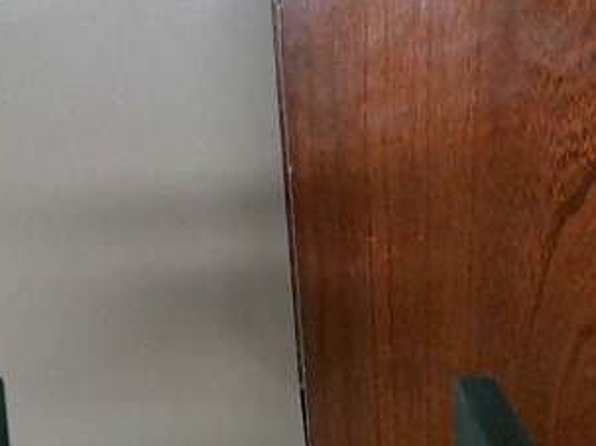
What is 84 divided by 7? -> It's 12.
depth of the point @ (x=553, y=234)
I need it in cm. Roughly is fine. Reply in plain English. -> Measured from the camera, the point @ (x=553, y=234) is 38 cm away.
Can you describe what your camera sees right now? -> A reddish-brown wooden surface with visible grain fills the right side of the view, and a plain greyish surface fills the left. A nearly vertical edge with a few pale chips separates them. Dark gripper fingertips show at the bottom right and the lower left edge.
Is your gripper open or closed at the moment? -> It looks open, with its fingertips far apart.
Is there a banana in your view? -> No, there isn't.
